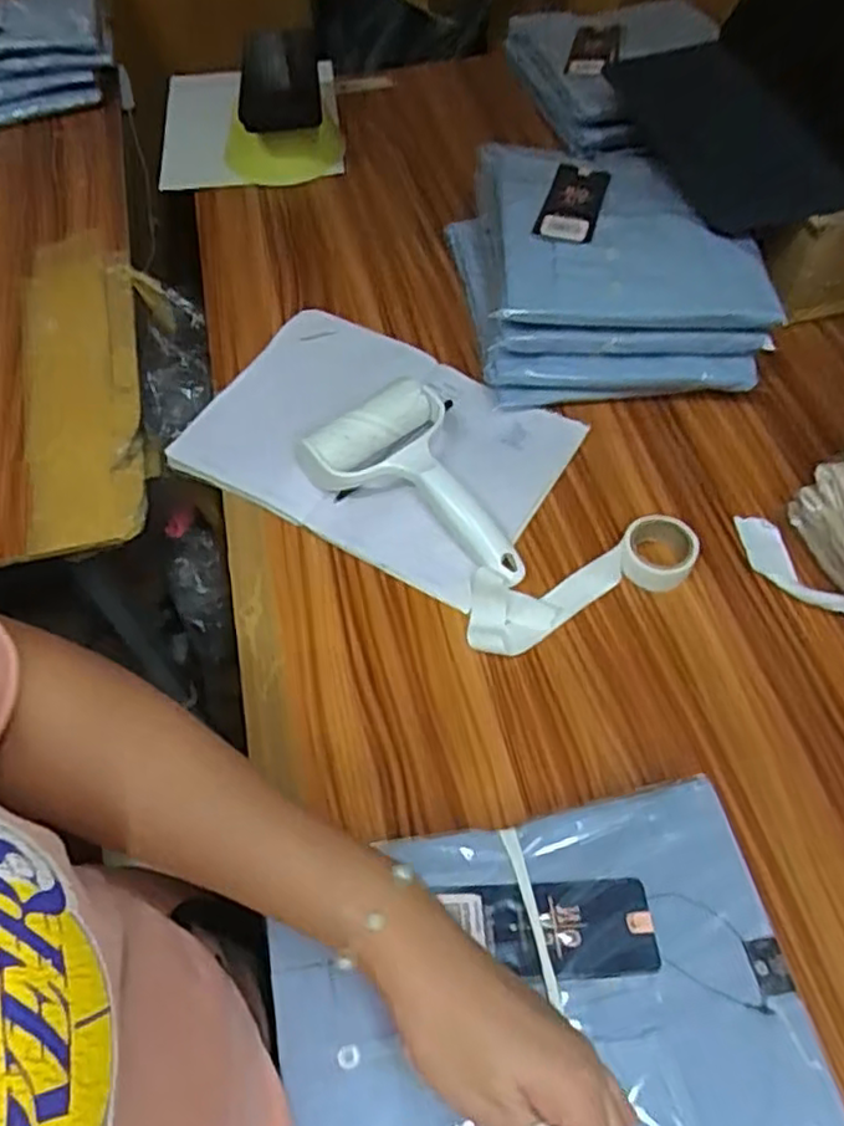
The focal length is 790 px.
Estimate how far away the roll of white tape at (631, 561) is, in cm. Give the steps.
Edge pixels: (467, 624), (699, 546)
True span ≈ 16.9 cm
Apparent span = √((699 - 467)² + (624 - 546)²) = 245 px
Depth = focal length × true span / apparent span = 790 × 16.9 / 245 = 54.5 cm
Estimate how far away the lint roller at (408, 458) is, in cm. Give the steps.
Edge pixels: (297, 450), (525, 566)
True span ≈ 19.0 cm
Apparent span = √((525 - 297)² + (566 - 450)²) = 256 px
Depth = focal length × true span / apparent span = 790 × 19.0 / 256 = 58.6 cm
